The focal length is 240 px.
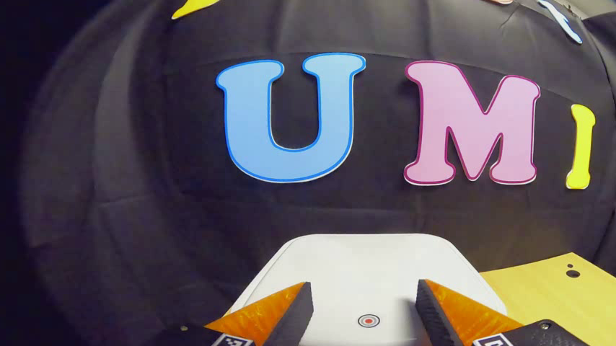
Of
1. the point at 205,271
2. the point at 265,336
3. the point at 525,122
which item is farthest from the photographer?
the point at 205,271

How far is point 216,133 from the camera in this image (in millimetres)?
518

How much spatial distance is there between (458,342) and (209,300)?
835mm

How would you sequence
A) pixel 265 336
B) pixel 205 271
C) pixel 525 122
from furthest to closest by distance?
pixel 205 271, pixel 525 122, pixel 265 336

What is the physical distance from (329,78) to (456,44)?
311mm

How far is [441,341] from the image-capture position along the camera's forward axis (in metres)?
0.06

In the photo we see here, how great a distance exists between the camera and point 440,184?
17.44 inches

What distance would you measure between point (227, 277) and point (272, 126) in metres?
0.52

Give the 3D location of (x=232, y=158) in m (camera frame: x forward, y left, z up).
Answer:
(0.515, 0.176, 0.040)

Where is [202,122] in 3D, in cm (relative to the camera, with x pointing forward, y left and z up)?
(52.4, 27.0, 14.2)

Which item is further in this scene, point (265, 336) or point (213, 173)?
point (213, 173)

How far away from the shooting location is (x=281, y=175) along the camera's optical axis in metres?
0.50

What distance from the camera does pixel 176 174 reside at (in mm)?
570

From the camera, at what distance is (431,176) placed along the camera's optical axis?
44.0 centimetres

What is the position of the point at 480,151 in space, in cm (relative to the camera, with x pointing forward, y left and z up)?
(40.1, -37.2, 6.5)

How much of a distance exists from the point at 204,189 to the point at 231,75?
321 mm

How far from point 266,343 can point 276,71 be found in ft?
1.69

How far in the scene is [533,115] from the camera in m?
0.34

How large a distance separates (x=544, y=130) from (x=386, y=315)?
0.62m

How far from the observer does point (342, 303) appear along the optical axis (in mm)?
152

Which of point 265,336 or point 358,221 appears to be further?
point 358,221

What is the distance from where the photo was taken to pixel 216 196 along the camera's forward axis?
554mm

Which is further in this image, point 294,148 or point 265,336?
point 294,148
